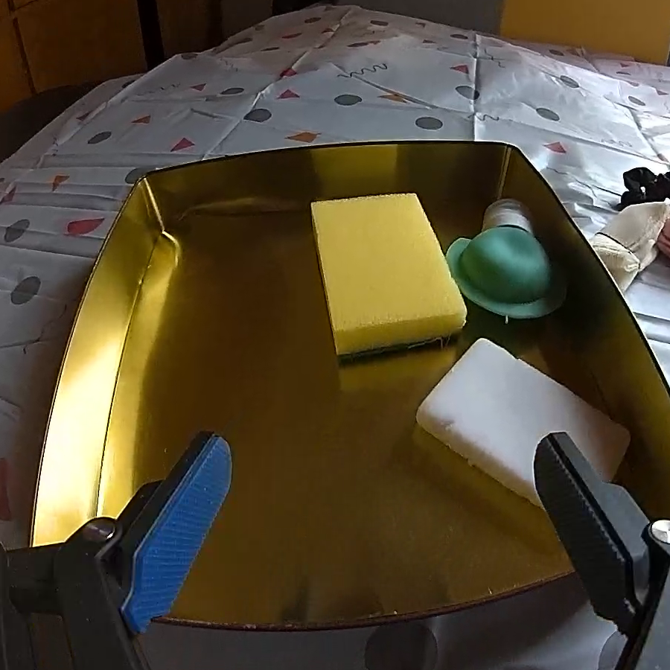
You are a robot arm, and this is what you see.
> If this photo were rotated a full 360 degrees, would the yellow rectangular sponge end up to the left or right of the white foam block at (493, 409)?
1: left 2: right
1
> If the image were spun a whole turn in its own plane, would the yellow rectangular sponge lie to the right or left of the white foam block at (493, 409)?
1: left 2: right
1
